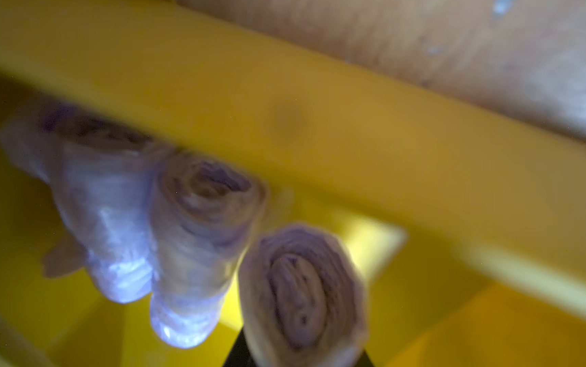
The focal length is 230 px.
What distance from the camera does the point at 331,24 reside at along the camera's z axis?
64 mm

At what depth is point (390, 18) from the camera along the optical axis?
2.35 inches

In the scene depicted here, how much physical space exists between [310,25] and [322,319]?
0.257 ft

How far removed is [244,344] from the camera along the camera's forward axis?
71mm

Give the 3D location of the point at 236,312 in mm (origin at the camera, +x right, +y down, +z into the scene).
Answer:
(-36, 76, 146)

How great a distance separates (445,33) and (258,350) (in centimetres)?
9.1

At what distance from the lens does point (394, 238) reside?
0.093 m

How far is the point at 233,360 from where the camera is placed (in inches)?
2.59

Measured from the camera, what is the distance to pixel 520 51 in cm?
5.5

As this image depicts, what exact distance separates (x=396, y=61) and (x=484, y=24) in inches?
0.79

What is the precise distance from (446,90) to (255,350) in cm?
8.5

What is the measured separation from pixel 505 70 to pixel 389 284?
3.34 inches

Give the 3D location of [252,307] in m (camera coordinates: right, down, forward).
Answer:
(-0.011, 0.033, 0.065)

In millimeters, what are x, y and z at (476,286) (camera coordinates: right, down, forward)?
(72, 38, 93)

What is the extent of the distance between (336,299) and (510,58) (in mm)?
74

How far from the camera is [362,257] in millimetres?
104

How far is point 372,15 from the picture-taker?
6.1 centimetres

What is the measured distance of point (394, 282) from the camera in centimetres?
10.5
